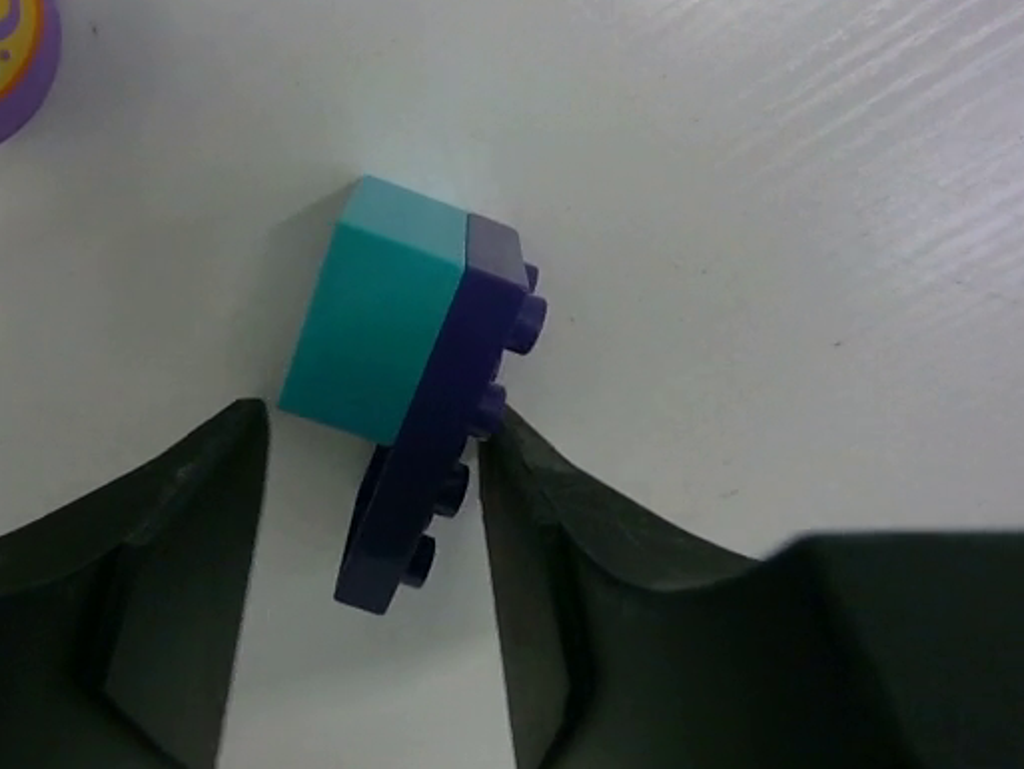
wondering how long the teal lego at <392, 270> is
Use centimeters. about 4.0 centimeters
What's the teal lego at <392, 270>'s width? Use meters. about 0.019 meters
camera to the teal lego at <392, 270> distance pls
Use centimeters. about 11.1 centimeters
